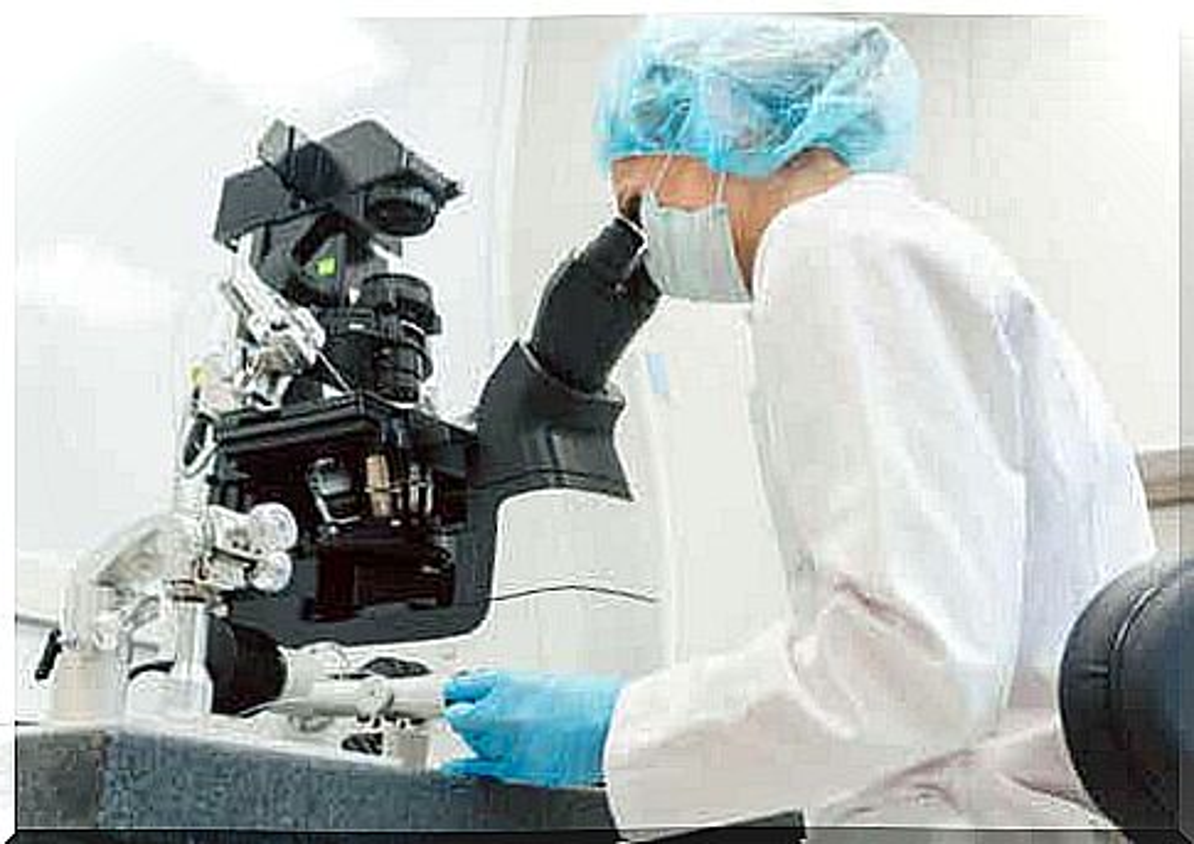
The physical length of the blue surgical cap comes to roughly 27 centimetres.
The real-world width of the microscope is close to 30 centimetres.
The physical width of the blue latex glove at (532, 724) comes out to 8 centimetres.
